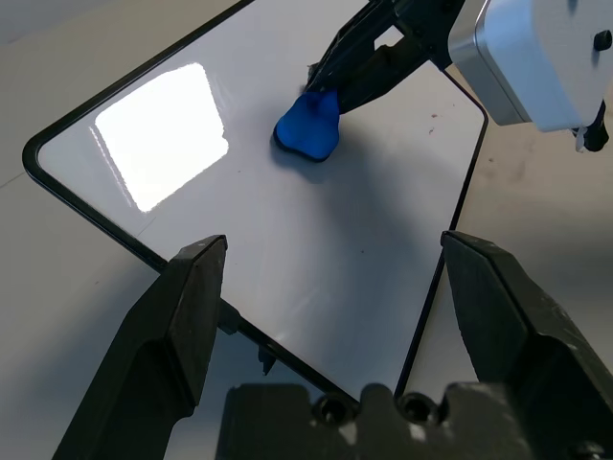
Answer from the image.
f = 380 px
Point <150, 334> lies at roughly 0.078 m from the camera.
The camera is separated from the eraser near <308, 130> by 0.221 m.
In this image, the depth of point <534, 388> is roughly 0.078 m.
